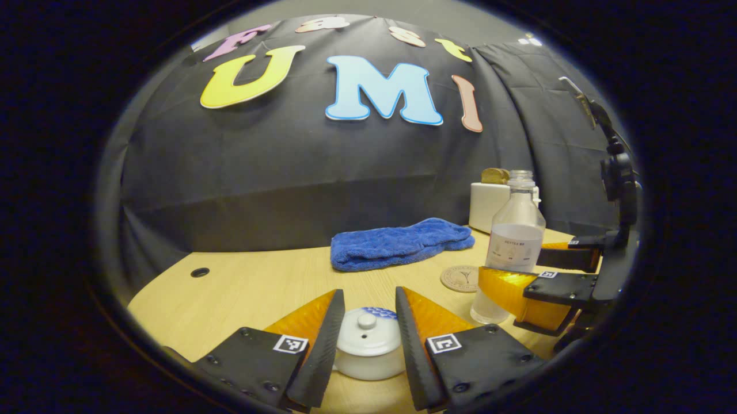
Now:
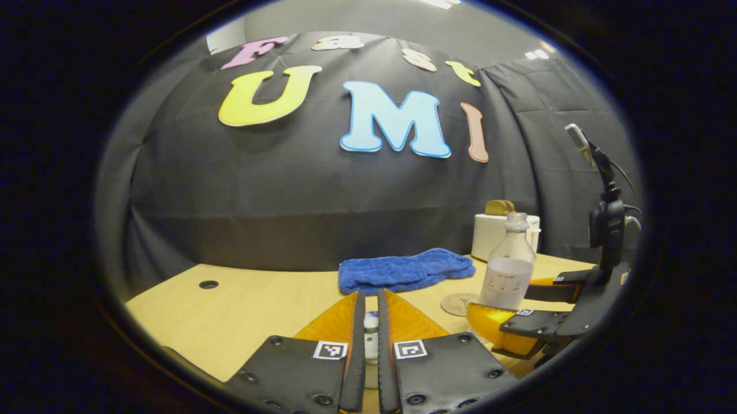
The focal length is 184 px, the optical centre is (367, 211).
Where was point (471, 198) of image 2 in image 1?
[466, 167]
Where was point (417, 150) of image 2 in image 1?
[407, 118]
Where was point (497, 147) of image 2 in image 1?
[491, 119]
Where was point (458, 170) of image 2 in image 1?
[451, 139]
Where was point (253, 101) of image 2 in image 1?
[234, 83]
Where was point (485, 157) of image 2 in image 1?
[478, 127]
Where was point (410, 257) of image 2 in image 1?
[406, 228]
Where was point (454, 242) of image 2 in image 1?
[450, 213]
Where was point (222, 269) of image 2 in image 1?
[213, 255]
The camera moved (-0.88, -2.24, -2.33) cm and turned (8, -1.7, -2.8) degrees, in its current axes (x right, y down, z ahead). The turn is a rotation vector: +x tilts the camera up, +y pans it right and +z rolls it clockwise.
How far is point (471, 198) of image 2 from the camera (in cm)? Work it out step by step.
Same point in image 1: (466, 167)
Lens distortion: too large to triangulate
Depth ≈ 59.9 cm
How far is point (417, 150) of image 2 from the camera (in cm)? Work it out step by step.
Same point in image 1: (407, 118)
Lens distortion: too large to triangulate
Depth ≈ 54.0 cm
